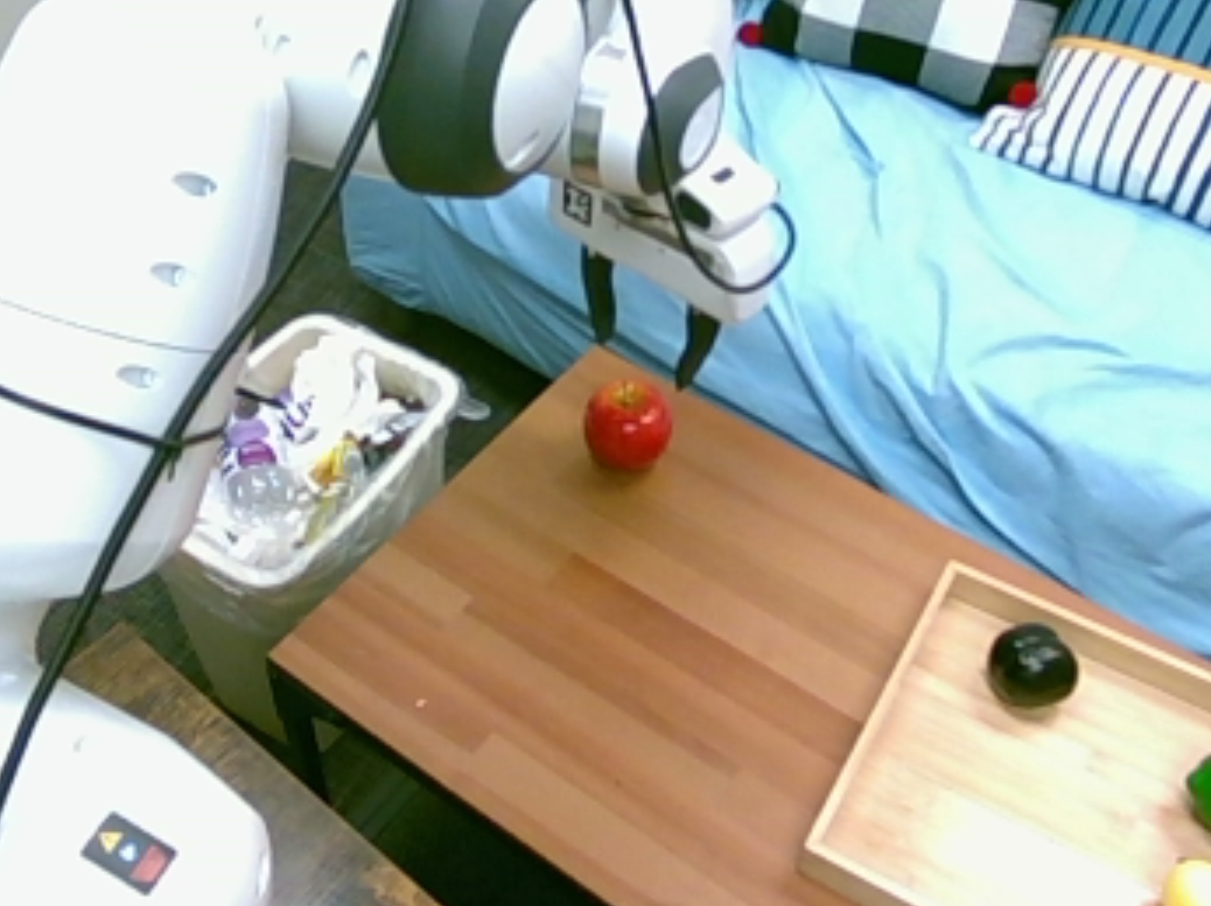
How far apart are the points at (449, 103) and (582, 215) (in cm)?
61.9
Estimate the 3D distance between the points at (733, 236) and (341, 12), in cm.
54.2
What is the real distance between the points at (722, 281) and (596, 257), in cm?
14.2
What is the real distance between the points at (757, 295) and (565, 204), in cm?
18.4
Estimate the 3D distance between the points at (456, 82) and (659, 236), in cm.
57.8
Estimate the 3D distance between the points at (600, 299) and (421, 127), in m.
0.658
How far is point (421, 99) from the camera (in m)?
0.489
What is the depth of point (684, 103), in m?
0.865
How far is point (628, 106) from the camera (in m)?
0.862
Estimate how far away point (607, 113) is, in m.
0.867
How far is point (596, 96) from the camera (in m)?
0.869
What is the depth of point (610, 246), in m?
1.088
